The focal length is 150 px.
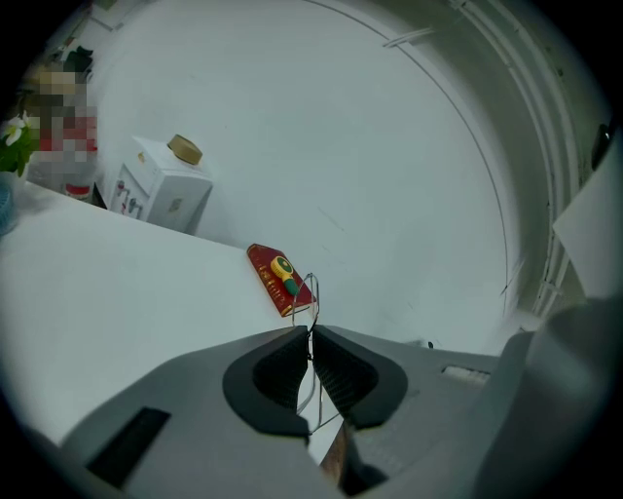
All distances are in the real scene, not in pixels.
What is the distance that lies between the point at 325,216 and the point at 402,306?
769mm

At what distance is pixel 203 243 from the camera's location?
0.385 metres

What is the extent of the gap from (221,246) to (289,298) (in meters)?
0.283

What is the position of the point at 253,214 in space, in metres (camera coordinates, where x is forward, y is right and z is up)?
(0.641, -0.266, 0.162)

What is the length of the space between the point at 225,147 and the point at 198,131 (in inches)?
8.07

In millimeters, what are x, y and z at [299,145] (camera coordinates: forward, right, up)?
(560, -53, 455)

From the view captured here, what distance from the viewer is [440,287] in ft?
2.695

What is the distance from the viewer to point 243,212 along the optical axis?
25.05 inches

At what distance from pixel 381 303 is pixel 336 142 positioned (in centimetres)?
90.0

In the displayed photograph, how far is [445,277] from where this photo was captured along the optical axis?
80.0 cm

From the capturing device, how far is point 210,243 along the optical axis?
410mm

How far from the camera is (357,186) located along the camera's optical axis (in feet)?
2.038

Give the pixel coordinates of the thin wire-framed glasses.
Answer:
(315, 305)

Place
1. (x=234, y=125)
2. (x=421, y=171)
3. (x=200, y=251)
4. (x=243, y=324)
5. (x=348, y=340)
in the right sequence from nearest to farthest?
(x=348, y=340), (x=243, y=324), (x=200, y=251), (x=234, y=125), (x=421, y=171)

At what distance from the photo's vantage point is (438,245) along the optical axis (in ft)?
2.378

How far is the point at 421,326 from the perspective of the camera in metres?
0.927

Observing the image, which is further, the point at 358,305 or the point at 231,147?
the point at 358,305
